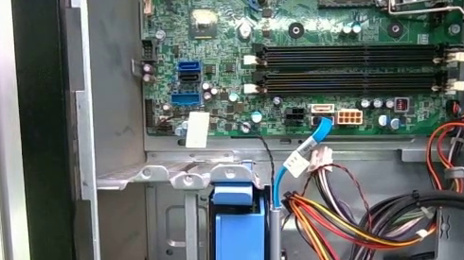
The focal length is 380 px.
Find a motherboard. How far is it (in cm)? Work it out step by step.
Location: (273, 38)
Edge pixels: (143, 40), (461, 40)
Size in pixels = 461 - 143 = 318 px
True size ~ 24.3 cm
Distance from the camera = focal length * true size / size in pixels = 380 * 24.3 / 318 = 29.0 cm
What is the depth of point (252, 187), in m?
0.163
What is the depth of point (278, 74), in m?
0.286
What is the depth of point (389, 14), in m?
0.281
